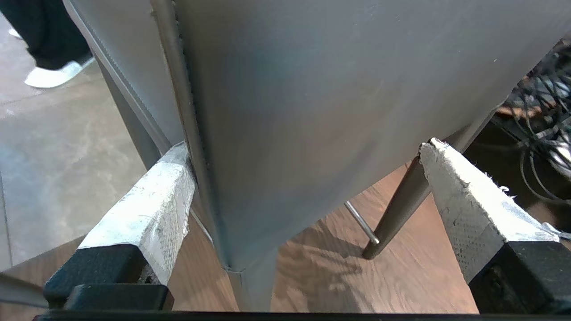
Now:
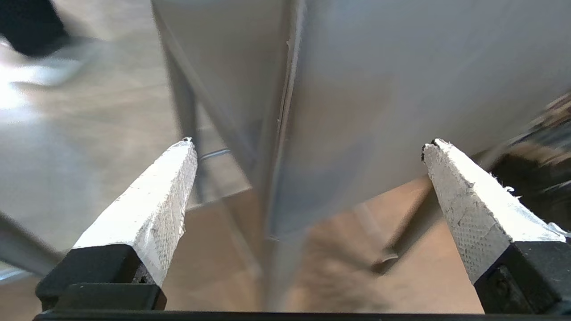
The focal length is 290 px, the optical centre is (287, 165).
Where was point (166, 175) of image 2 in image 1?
on the gripper
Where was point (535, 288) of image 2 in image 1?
on the gripper
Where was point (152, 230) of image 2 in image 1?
on the gripper
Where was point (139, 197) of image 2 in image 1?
on the gripper
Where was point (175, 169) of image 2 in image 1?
on the gripper
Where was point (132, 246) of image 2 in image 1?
on the gripper
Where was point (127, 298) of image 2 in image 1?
on the gripper
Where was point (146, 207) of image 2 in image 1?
on the gripper
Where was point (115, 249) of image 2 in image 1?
on the gripper
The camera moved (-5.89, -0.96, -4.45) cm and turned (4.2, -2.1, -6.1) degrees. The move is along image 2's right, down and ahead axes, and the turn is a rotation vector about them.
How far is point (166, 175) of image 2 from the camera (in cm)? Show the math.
Match in image 1: it moves with the camera, so can't triangulate
Depth by eye ≈ 9.9 cm
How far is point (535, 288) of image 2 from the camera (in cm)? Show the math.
Match in image 1: it moves with the camera, so can't triangulate
Depth by eye ≈ 6.5 cm
